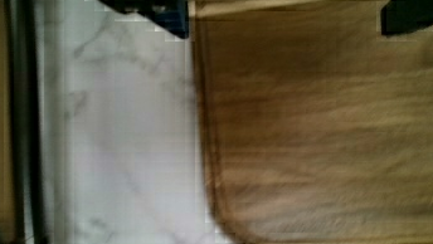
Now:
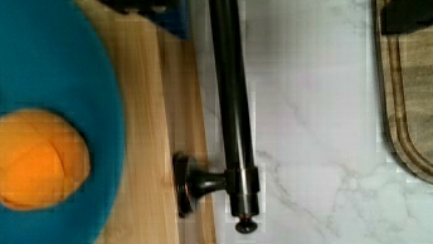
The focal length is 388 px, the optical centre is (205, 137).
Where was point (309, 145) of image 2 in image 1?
[141, 214]
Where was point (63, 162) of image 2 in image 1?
out of view
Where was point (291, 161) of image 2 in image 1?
[123, 231]
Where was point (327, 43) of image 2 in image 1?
[159, 115]
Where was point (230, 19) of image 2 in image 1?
[31, 90]
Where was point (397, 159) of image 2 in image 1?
[221, 228]
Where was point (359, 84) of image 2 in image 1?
[187, 155]
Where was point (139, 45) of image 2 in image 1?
out of view
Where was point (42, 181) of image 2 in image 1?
out of view
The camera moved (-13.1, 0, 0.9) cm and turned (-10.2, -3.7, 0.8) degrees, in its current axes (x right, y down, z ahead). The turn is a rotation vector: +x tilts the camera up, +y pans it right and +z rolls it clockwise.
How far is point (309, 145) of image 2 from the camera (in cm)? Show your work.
In image 1: (141, 214)
Lens distortion: small
Without the rotation = (141, 214) rotated by (10.2, 3.7, -0.8) degrees = (168, 144)
Parallax in x = 168 - 309 = -141 px
Pixels from centre = 168 - 205 = -37 px
Depth = (focal length * move right - pixels from centre * move ahead) / parallax = (388 * (-13.1) - (-37) * 0.9) / (-141) = (-5082.8 - (-33.3)) / (-141) = -5049.5 / (-141) = 35.8 cm
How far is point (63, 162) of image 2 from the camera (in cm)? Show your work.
In image 1: out of view, so can't triangulate
Depth by eye ≈ 21.6 cm
